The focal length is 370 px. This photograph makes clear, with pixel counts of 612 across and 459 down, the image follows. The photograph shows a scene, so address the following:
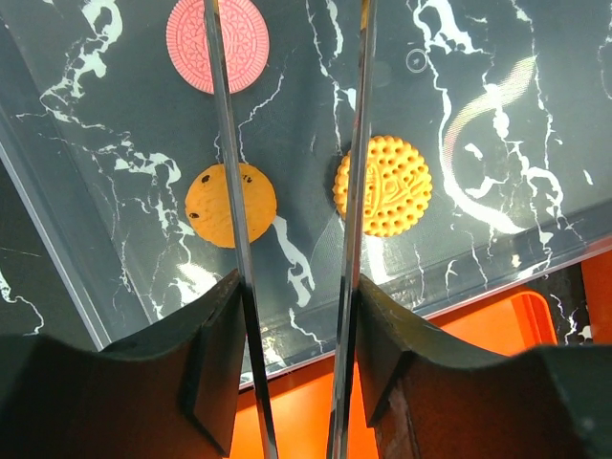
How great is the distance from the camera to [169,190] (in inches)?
7.21

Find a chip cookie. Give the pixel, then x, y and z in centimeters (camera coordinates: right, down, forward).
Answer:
(208, 203), at (-4.7, -1.4, 17.9)

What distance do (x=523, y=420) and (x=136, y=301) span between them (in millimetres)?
192

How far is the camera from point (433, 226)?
0.657 ft

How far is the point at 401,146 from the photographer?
0.176 meters

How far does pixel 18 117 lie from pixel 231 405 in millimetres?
159

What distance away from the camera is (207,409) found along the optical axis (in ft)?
0.278

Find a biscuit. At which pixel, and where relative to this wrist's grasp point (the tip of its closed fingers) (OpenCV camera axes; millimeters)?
(382,186), offset (38, -41, 29)

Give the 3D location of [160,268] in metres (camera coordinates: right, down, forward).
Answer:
(-0.076, 0.018, 0.191)

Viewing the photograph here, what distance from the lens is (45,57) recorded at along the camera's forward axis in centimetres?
16.6

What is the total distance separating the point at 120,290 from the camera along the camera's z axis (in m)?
0.191

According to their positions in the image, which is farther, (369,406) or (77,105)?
(77,105)

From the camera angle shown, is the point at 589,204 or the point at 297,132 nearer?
the point at 297,132

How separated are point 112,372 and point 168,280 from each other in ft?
0.512

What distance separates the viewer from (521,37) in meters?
0.184

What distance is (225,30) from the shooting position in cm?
16.4

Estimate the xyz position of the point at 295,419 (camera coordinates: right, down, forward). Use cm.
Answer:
(-0.7, 10.8, 21.4)

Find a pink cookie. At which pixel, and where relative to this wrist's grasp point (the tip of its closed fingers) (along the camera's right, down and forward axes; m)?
[246, 46], offset (-0.026, -0.103, 0.018)

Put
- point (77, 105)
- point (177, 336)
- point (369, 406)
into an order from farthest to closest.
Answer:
point (77, 105) > point (369, 406) > point (177, 336)

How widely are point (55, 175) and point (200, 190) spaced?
2.63 inches
